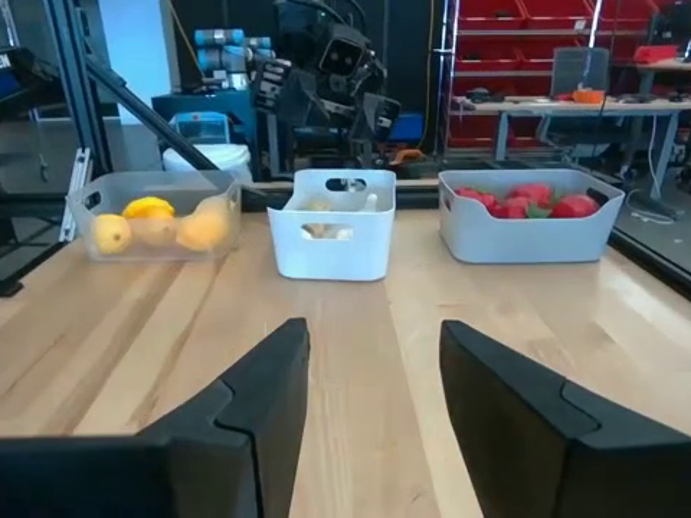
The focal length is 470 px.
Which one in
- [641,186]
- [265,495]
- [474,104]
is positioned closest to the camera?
[265,495]

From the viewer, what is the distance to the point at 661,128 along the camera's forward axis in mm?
3440

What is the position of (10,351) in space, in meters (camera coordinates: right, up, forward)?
(-0.293, -0.081, 0.396)

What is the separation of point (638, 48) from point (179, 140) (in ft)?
13.249

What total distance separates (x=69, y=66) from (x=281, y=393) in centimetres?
73.6

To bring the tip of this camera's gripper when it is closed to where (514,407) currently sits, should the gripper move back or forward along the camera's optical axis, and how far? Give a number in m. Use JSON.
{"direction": "back", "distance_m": 0.036}

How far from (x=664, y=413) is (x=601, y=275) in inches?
9.03

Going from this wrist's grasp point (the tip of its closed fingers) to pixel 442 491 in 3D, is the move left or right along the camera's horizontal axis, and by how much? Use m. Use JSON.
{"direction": "right", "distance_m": 0.048}

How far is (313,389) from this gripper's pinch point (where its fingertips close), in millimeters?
257

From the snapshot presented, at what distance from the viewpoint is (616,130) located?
11.491 feet

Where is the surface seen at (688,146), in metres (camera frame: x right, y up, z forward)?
(2.612, 0.861, 3.602)

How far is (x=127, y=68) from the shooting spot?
12.278ft

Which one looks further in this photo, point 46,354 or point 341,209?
point 341,209

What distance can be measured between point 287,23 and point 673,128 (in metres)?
3.704

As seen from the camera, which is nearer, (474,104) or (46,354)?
(46,354)

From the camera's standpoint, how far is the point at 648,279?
516mm

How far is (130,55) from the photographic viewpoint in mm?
3714

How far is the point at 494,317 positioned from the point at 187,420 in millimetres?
420

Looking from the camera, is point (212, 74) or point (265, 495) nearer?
point (265, 495)

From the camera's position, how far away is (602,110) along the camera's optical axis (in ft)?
10.298

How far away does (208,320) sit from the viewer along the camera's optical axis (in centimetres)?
44.2

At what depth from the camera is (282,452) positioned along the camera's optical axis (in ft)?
0.262

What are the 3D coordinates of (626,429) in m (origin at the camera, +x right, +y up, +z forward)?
(0.037, -0.023, 0.063)

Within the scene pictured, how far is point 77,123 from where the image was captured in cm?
66.8

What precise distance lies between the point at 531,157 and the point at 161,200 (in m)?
3.456

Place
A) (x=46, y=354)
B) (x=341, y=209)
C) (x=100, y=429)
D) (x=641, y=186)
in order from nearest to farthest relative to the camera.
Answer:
(x=100, y=429) → (x=46, y=354) → (x=341, y=209) → (x=641, y=186)

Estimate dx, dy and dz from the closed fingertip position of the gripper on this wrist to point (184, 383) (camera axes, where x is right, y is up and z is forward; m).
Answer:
(-0.132, -0.077, 0.248)
